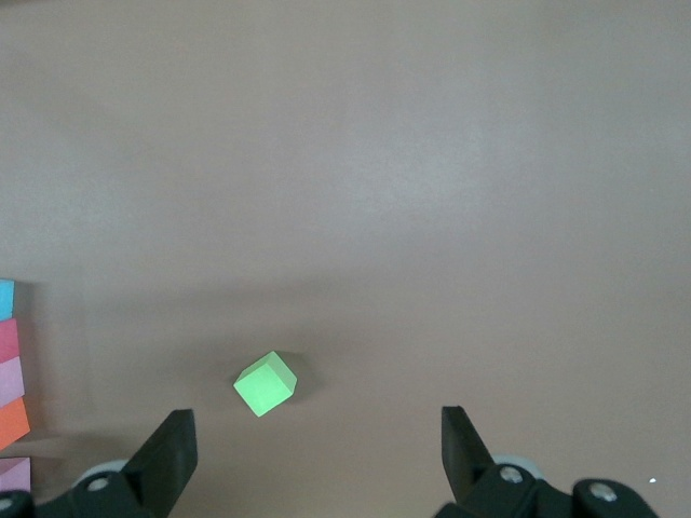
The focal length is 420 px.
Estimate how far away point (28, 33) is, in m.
0.597
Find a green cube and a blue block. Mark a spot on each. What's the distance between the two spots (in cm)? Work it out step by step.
Green cube: pixel (267, 382), depth: about 58.0 cm
Blue block: pixel (5, 285), depth: about 61.7 cm
Difference across the image: about 41.9 cm
Depth difference = 61.7 - 58.0 = 3.7 cm
Distance = sqrt(difference across the image^2 + depth difference^2) = sqrt(41.9^2 + 3.7^2) = 42.1 cm
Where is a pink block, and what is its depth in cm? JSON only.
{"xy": [17, 474], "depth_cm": 63.8}
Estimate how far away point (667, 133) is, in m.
0.605
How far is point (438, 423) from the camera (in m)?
0.651
